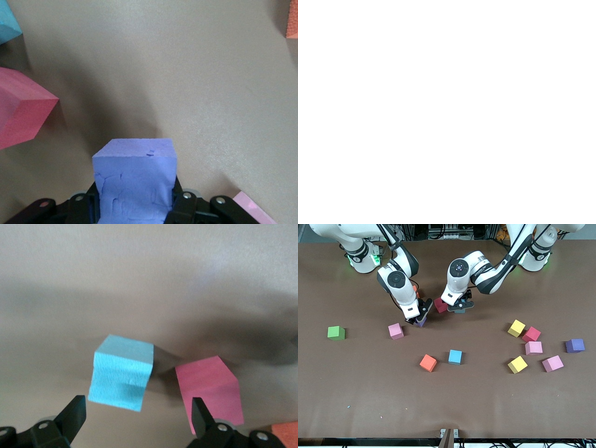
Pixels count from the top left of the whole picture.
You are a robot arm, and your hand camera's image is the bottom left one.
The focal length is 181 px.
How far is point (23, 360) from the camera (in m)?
0.246
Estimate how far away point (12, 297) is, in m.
0.219
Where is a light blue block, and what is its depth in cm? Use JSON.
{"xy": [121, 378], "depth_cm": 18.3}
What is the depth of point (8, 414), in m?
0.277
